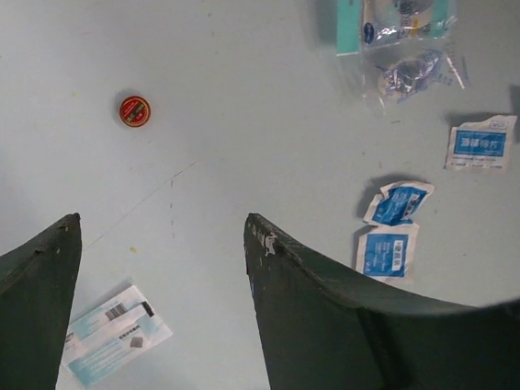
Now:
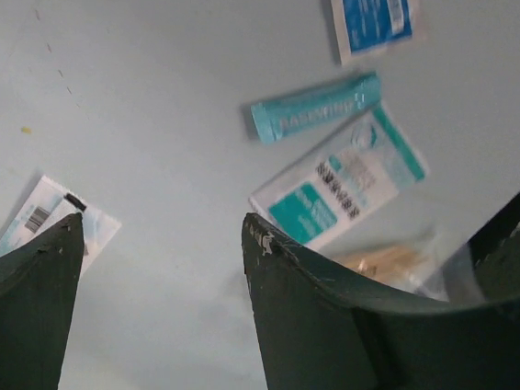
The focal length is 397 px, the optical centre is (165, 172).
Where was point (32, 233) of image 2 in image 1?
[107, 319]
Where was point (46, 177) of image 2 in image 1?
[135, 286]
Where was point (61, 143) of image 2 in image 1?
[153, 266]
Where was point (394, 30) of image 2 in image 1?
[394, 268]
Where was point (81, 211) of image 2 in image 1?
[149, 316]
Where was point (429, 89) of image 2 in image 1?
hidden
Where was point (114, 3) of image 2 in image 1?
[223, 193]
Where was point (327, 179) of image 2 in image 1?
hidden
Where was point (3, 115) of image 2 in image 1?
[122, 235]
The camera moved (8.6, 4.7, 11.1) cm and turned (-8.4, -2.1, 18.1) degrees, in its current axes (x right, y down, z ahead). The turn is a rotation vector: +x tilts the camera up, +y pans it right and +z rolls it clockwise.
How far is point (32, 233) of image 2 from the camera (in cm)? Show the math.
Same point in image 1: (107, 319)
Lens distortion: small
Corrected for the turn = (107, 319) rotated by (8.4, 2.1, -18.1) degrees = (161, 264)
Disparity in x = 161 − 32 = 129 px
Pixels from centre = 161 − 165 = -4 px
Depth = (focal length × move right − pixels from centre × move ahead) ÷ disparity = (397 × 8.6 − (-4) × 11.1) ÷ 129 = (3414.2 − (-44.4)) ÷ 129 = 3458.6 ÷ 129 = 26.8 cm
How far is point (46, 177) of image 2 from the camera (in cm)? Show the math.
Same point in image 1: (135, 286)
Lens distortion: small
Corrected for the turn = (135, 286) rotated by (8.4, 2.1, -18.1) degrees = (177, 227)
Disparity in x = 177 − 46 = 131 px
Pixels from centre = 177 − 165 = 12 px
Depth = (focal length × move right − pixels from centre × move ahead) ÷ disparity = (397 × 8.6 − 12 × 11.1) ÷ 131 = (3414.2 − 133.2) ÷ 131 = 3281 ÷ 131 = 25.0 cm
